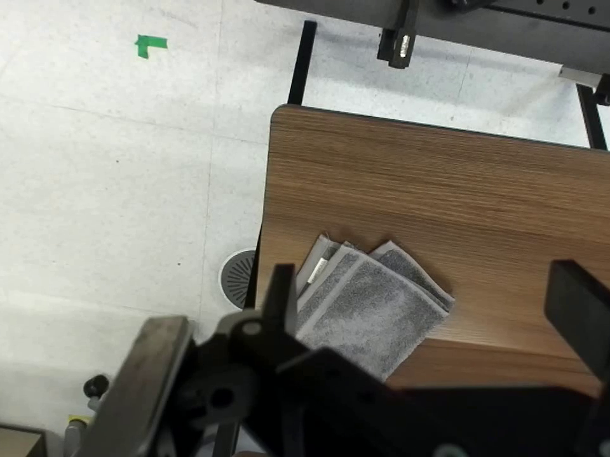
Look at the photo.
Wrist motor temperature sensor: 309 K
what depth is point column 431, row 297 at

592 mm

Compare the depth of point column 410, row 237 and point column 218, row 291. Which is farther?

Point column 218, row 291

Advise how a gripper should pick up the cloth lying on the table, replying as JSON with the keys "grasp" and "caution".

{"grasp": "pinch a folded edge or corner through all the layers and lift slowly", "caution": "gripping only the top layer may make it unfold"}

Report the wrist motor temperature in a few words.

309 K

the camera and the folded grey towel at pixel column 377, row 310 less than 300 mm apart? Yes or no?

No

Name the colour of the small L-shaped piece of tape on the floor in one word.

Green

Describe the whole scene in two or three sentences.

A wrist or gripper camera looks down at a wood-grain tabletop with a folded cloth on it. Around the table is a pale tiled floor with a round drain cover and a small piece of tape. Dark gripper parts block much of the lower part of the view.

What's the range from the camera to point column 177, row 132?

1259 mm

